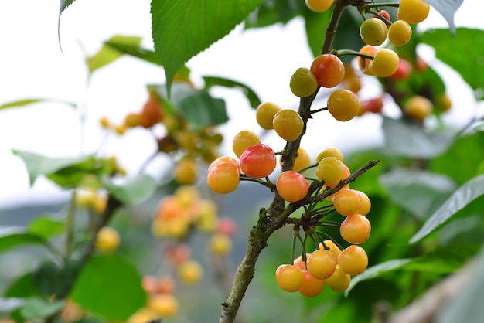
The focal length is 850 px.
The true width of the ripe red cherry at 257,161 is 1.7 cm.
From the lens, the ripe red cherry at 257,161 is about 43.7 cm away.
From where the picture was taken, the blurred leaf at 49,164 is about 66.1 cm away.
